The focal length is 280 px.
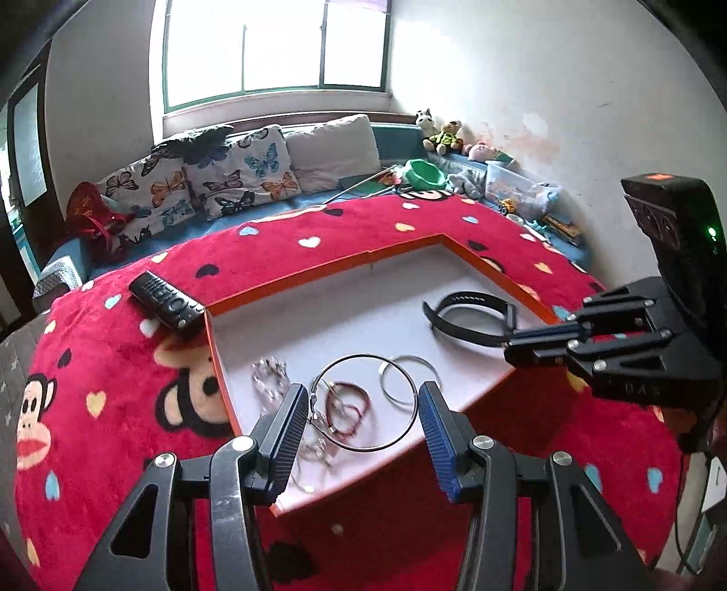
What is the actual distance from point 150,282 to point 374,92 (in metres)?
2.78

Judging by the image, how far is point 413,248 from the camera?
0.34 meters

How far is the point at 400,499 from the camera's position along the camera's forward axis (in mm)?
153

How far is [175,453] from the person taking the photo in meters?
0.16

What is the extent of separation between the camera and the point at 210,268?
32.2 cm

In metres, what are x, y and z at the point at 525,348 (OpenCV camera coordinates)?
(0.103, 0.021, 0.157)

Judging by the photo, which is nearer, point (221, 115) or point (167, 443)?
point (167, 443)

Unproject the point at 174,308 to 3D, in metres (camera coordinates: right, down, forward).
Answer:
(-0.199, -0.008, 0.244)

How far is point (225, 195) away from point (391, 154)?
119.4cm

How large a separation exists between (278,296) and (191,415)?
141 millimetres

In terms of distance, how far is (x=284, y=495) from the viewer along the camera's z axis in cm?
14.9

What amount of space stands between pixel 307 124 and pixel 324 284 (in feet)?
6.39

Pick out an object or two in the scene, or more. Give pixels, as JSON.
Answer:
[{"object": "thin hoop", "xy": [364, 403]}]

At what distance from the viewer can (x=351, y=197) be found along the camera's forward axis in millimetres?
1394

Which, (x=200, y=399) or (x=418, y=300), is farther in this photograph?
(x=418, y=300)

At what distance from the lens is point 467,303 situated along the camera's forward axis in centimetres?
29.3

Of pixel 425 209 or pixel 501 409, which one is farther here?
pixel 425 209

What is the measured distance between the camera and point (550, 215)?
132.5 cm
